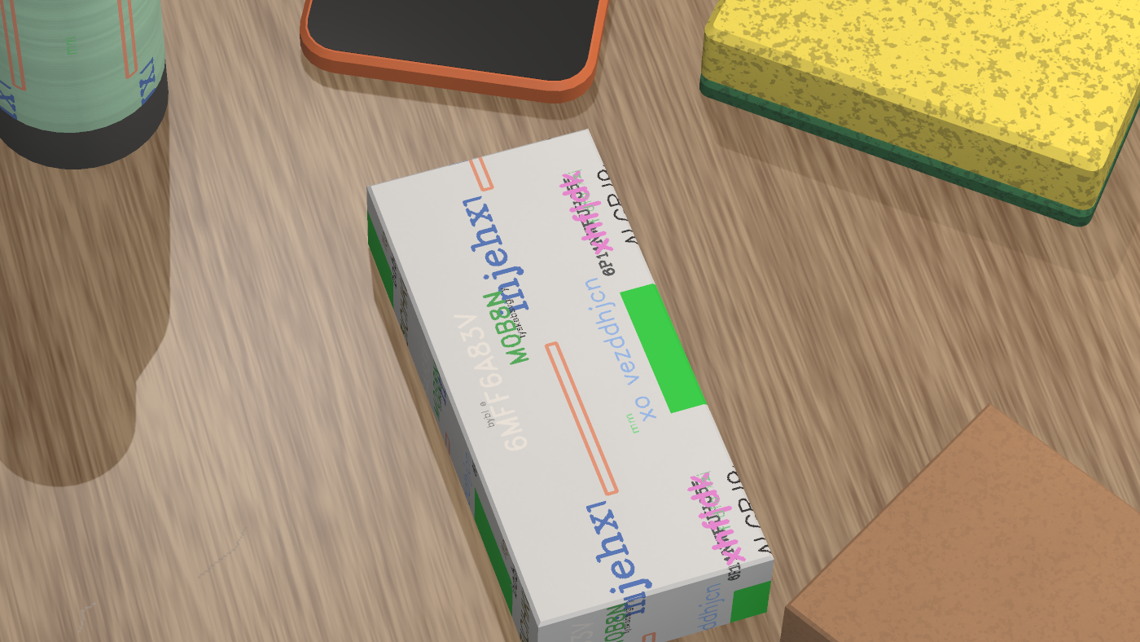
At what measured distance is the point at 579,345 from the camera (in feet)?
2.94

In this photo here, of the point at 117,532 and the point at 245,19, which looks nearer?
the point at 117,532

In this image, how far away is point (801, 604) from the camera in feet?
2.83

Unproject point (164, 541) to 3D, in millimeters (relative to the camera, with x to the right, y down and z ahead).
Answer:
(-92, 50, 893)

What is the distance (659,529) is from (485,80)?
0.475ft

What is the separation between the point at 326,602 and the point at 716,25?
0.17 meters

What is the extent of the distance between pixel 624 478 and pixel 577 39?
13.8cm

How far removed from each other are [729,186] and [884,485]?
91 mm

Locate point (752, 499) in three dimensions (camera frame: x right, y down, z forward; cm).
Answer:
(4.2, 4.1, 90.3)

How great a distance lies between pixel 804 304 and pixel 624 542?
9.6cm

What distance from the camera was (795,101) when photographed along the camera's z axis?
95.3cm

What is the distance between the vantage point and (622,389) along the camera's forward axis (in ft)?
2.92

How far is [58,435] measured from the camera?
90.8 cm

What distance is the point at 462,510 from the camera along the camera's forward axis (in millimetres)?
899

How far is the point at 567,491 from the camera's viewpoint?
87.4cm

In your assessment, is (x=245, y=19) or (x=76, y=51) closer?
(x=76, y=51)

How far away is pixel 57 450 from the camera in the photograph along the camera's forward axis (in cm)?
90.5

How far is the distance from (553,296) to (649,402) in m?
0.04

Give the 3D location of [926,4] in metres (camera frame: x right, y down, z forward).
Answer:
(0.086, -0.077, 0.953)

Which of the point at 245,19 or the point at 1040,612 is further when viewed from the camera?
the point at 245,19

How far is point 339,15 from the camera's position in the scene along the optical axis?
3.176 ft
